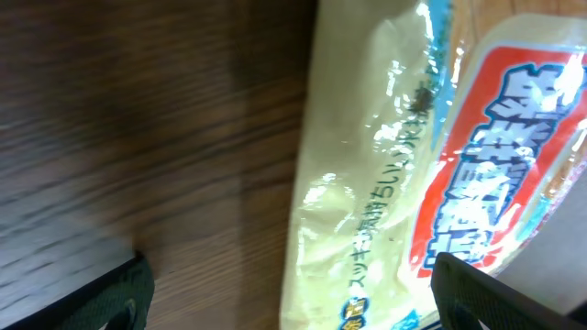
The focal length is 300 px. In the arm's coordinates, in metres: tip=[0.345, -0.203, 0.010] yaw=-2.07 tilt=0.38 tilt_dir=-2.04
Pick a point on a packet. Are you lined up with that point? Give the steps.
Packet: at (441, 165)
Going straight down, the gripper lands at: (287, 262)
Error right in the picture ≈ 0.049 m
Error up in the picture ≈ 0.031 m
Picture right, in the arm's axes = (cos(yaw), sin(yaw)) = (cos(-2.07), sin(-2.07)) = (-0.479, -0.878)
Picture up, in the arm's axes = (-sin(yaw), cos(yaw)) = (0.878, -0.479)
Move = error right * picture right + error up * picture up = 0.049 * (-0.479, -0.878) + 0.031 * (0.878, -0.479) = (0.004, -0.058) m
New position = tip + move = (0.345, -0.203) + (0.004, -0.058) = (0.349, -0.261) m
Length of the move = sqrt(0.004^2 + (-0.058)^2) = 0.058 m
Lined up (within 0.02 m)? 0.058 >= 0.02, so no
